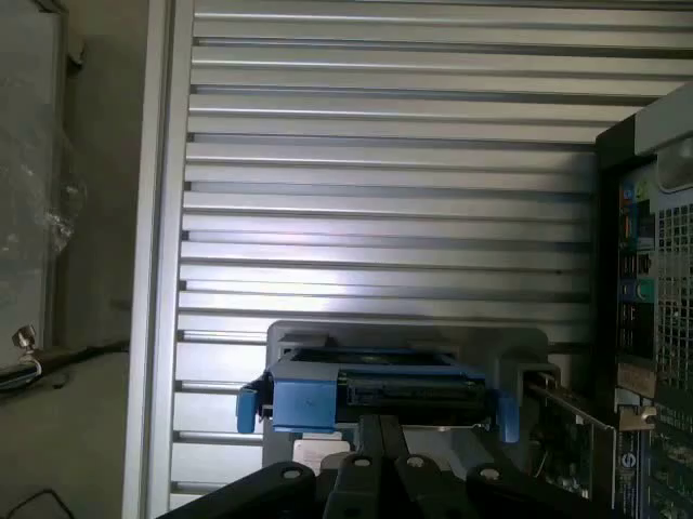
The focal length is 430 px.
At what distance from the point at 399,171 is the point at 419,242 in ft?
0.19

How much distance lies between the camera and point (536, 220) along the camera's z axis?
0.33 m

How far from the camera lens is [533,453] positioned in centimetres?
29.3

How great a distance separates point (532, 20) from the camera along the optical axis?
0.34 metres

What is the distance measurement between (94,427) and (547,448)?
4.151 ft

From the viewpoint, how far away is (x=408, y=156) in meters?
0.34

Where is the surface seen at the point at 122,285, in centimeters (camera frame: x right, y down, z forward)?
(-62.1, 6.0, 118.0)

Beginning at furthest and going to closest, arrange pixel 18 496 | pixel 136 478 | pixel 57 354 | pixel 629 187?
pixel 18 496 → pixel 57 354 → pixel 136 478 → pixel 629 187

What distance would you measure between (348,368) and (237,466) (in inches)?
7.19

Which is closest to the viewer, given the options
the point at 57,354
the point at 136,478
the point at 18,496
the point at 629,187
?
the point at 629,187

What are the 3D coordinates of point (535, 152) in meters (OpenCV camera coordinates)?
(0.150, -0.088, 0.334)

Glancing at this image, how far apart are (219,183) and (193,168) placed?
0.081 feet

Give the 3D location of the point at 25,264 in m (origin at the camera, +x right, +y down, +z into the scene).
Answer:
(-0.798, 0.000, 1.050)

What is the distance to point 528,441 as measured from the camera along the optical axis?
29.7cm

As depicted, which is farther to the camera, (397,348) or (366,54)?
(366,54)

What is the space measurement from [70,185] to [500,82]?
1130 mm

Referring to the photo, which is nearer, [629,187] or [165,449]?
[629,187]

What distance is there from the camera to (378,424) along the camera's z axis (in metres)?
0.14

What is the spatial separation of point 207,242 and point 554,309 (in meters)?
0.28

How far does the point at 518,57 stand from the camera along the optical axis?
337 mm

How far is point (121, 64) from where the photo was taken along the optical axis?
121.6 centimetres

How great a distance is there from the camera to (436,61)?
0.34 m
